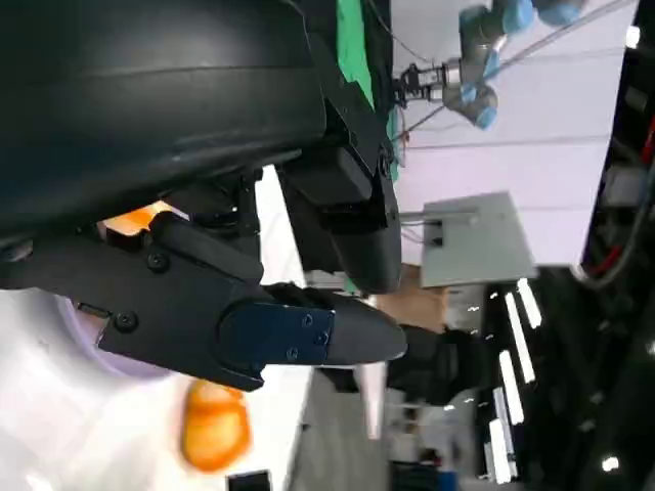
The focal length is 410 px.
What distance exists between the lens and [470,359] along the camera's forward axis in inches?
83.52

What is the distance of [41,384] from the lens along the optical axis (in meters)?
0.25

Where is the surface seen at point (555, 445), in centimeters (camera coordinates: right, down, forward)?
(257.1, 230.9, 461.3)

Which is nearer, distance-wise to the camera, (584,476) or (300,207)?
(300,207)

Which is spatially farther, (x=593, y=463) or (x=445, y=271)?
(x=593, y=463)

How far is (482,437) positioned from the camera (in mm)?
4812

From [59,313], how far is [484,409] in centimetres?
543.0

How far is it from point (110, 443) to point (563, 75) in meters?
2.11

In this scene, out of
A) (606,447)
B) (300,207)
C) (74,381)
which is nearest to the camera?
(74,381)

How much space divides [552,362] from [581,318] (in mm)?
745

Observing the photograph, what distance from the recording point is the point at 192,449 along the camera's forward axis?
0.38 m

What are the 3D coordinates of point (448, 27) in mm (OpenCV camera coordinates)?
(543, -1037, 1875)

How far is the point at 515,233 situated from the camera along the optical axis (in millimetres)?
1350

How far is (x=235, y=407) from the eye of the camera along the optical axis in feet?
1.36

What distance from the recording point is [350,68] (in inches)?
30.31

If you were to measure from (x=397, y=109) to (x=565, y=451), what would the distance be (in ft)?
14.97

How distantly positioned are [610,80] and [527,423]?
425.9cm

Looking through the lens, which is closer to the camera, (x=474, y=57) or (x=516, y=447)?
(x=474, y=57)

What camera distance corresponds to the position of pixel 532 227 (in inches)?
84.68

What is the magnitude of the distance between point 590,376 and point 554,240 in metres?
2.56

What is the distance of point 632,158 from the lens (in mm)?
3507

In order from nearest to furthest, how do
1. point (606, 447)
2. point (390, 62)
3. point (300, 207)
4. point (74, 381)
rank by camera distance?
point (74, 381)
point (300, 207)
point (390, 62)
point (606, 447)

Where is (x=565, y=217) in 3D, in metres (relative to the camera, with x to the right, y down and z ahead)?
(1.211, -0.156, 2.086)
